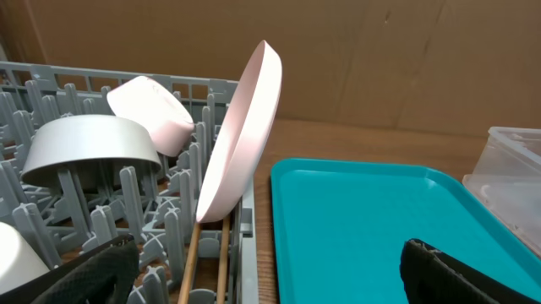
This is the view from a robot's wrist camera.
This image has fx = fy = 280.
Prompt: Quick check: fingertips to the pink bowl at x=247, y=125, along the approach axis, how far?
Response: About 10.3 centimeters

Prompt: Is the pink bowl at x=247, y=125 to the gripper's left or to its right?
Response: Left

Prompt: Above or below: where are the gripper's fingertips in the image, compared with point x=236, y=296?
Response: Above

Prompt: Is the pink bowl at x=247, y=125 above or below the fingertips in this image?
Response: Above

